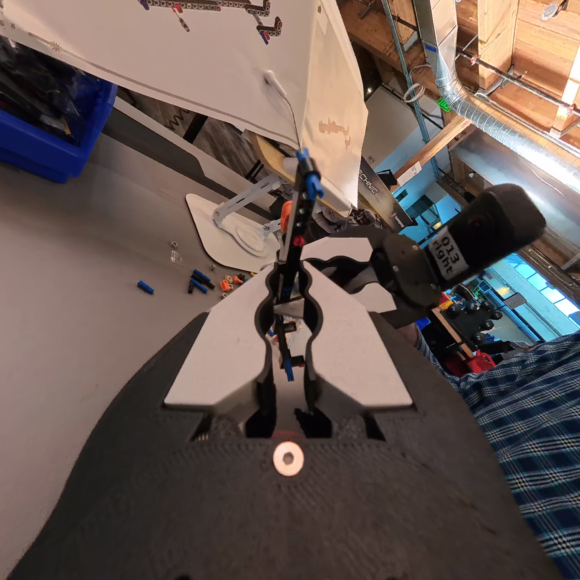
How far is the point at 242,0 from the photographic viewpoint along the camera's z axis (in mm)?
224

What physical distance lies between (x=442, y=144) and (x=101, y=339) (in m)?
5.393

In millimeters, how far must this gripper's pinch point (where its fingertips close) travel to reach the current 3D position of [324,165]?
280

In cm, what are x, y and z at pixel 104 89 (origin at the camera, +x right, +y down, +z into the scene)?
(-18.6, -20.2, 24.4)

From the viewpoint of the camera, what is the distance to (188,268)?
31.3 centimetres

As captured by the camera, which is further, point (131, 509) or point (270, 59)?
point (270, 59)

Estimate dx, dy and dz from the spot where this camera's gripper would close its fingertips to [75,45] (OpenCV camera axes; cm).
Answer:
(-15.7, -16.3, 2.6)

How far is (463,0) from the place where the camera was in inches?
129.20

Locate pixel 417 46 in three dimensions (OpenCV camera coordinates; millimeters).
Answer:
(2335, -4452, 4441)

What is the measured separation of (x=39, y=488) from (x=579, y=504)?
33.8 centimetres

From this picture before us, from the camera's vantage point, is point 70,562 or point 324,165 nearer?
point 70,562

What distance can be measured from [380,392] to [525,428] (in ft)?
0.936

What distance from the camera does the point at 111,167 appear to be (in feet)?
1.077

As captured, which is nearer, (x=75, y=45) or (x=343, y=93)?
(x=75, y=45)

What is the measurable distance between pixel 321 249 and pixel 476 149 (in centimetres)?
543.4

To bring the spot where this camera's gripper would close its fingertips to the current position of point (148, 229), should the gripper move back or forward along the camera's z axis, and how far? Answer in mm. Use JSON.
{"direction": "forward", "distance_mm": 153}

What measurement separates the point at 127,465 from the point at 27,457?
14.4 cm

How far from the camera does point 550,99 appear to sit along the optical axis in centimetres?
268.4

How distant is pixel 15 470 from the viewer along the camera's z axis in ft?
0.414

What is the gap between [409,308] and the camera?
20.2cm

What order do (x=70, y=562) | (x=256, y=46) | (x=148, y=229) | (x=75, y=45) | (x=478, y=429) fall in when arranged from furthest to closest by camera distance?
(x=148, y=229) > (x=256, y=46) > (x=75, y=45) > (x=478, y=429) > (x=70, y=562)

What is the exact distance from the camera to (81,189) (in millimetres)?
269

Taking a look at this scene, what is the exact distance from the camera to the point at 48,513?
125mm

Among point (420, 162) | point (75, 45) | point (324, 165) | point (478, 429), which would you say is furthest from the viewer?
point (420, 162)

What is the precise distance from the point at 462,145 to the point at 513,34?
1.354 meters

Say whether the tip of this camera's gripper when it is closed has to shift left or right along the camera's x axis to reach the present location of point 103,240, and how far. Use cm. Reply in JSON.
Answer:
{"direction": "left", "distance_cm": 19.1}

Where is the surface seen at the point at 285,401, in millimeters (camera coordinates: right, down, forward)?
(-5, 132, 287)
